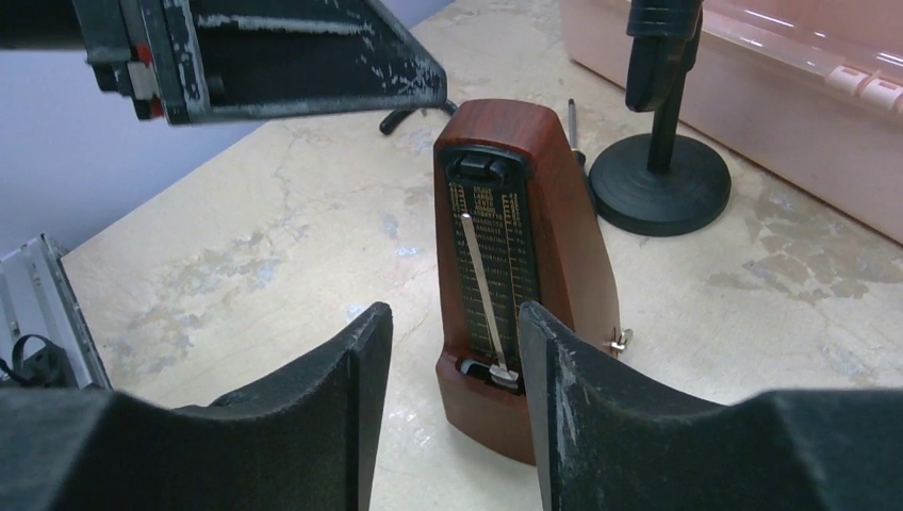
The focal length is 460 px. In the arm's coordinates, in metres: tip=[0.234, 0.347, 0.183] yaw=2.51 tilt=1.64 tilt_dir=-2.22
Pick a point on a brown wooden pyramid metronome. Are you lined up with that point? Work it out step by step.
Brown wooden pyramid metronome: pixel (522, 252)
Going straight down, the gripper lands at: (522, 477)
Offset right in the picture ≈ 0.023 m
Offset up in the picture ≈ 0.026 m
Picture right, in the arm's axes = (cos(yaw), sin(yaw)) = (cos(2.51), sin(2.51)) = (-0.807, 0.590)
Picture up, in the arm's axes = (-sin(yaw), cos(yaw)) = (-0.590, -0.807)
Move = offset right × picture right + offset up × picture up = 0.023 × (-0.807, 0.590) + 0.026 × (-0.590, -0.807) = (-0.034, -0.007) m
Goal = tip + move = (0.234, 0.347) + (-0.034, -0.007) = (0.200, 0.340) m
Distance to move = √((-0.034)² + (-0.007)²) = 0.035 m
Lined up (within 0.02 m)? 0.035 ≥ 0.02, so no
